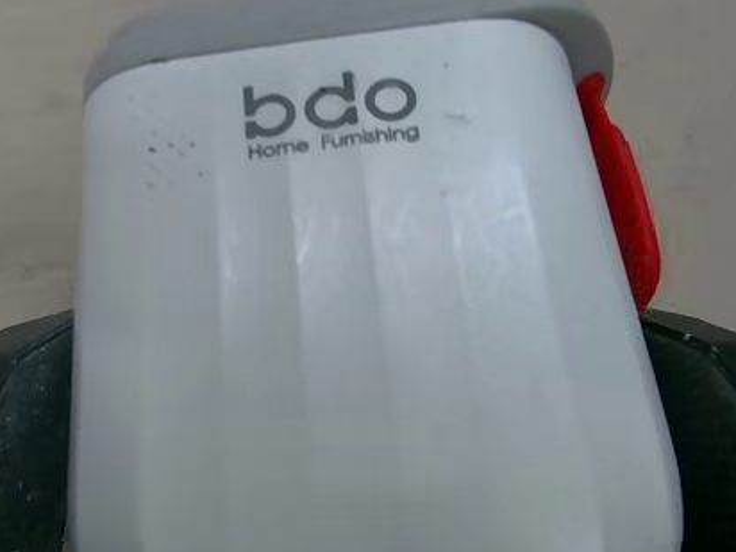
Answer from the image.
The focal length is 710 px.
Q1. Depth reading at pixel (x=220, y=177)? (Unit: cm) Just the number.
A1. 7.7

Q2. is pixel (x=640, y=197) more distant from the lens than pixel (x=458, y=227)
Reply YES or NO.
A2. YES

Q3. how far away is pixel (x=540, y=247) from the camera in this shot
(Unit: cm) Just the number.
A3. 7.5

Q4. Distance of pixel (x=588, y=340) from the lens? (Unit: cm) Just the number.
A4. 7.2

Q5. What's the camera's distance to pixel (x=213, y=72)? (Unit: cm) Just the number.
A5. 8.4

